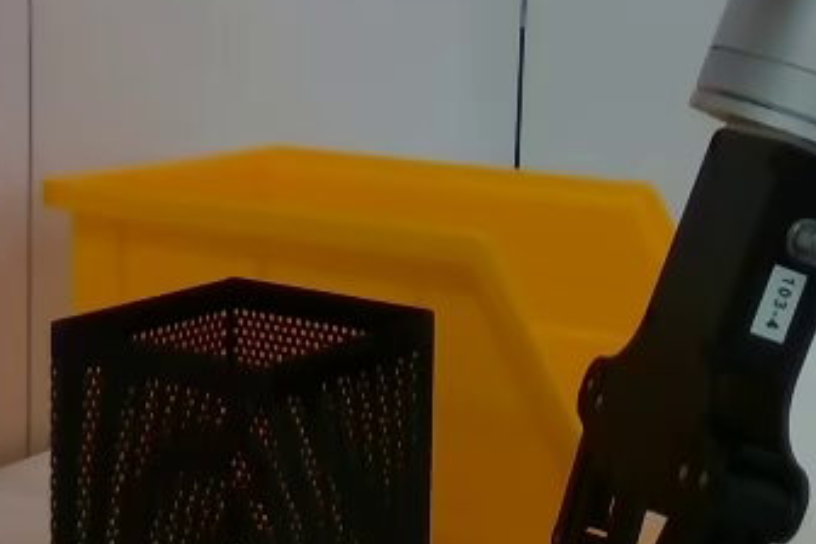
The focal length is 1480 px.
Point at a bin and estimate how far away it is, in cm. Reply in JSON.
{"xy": [506, 370], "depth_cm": 44.9}
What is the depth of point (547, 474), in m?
0.446
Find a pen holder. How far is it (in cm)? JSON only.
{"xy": [241, 426], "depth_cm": 33.9}
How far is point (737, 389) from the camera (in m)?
0.321
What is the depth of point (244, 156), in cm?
62.6
